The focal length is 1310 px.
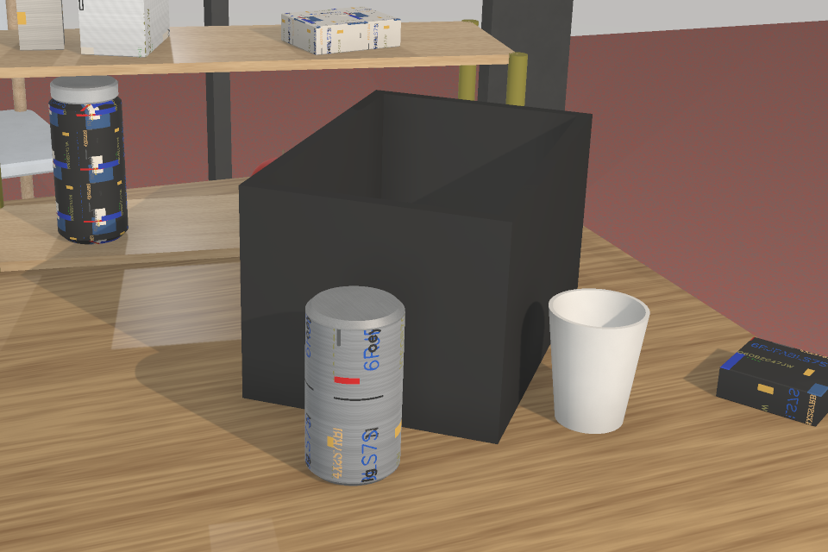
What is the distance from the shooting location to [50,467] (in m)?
0.896

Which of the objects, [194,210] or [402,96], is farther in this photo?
[194,210]

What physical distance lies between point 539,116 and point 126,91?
4.119m

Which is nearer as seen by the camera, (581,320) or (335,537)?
(335,537)

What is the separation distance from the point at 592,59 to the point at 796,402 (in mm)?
4973

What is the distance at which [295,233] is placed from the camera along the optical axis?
93.5 cm

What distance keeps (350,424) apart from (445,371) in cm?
10.2

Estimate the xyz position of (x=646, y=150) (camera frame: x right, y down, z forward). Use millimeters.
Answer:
(804, -434, 4544)

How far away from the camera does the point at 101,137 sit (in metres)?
1.220

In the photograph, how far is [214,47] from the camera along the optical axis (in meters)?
1.245

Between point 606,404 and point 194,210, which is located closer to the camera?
point 606,404

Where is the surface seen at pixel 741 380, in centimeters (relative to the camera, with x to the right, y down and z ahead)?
(25.1, 8.0, 100.9)

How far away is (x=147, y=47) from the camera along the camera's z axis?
120.2 centimetres

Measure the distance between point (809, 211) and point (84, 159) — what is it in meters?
3.158

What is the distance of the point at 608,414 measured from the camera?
95.8cm

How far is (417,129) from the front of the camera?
1190mm

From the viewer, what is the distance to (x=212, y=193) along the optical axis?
4.719 ft
